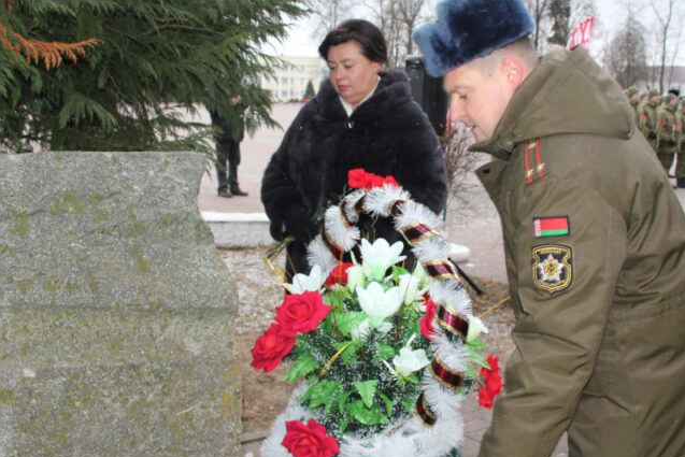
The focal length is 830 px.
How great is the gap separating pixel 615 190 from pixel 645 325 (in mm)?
374

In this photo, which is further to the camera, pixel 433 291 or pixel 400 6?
pixel 400 6

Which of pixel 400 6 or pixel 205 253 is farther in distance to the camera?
pixel 400 6

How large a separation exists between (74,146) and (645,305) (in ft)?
10.1

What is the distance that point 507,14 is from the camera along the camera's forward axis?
2.11 m

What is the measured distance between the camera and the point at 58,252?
243 cm

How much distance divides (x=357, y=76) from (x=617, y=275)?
7.84 ft

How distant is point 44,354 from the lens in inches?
91.1

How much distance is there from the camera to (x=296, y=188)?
4.29 meters

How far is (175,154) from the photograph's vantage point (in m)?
2.67

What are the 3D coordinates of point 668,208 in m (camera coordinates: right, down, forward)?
(0.80, -0.05, 2.01)

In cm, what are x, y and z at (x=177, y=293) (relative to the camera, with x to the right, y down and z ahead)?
(-48, 19, 248)

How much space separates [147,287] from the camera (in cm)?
246

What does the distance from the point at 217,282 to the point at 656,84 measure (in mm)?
63268

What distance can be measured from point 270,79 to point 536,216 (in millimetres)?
3152

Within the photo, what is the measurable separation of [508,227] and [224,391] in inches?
38.4

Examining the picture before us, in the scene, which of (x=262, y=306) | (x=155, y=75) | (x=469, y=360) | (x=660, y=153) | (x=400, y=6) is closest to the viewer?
(x=469, y=360)

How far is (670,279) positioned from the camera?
2.04 meters

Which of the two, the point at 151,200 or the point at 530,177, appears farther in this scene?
the point at 151,200

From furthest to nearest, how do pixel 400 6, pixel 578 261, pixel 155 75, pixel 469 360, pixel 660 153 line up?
pixel 400 6 → pixel 660 153 → pixel 155 75 → pixel 469 360 → pixel 578 261

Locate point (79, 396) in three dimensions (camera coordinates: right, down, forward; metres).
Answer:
(-0.71, 0.45, 2.33)

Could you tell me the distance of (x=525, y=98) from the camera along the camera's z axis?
6.62ft

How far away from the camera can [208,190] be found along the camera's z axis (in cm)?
1454
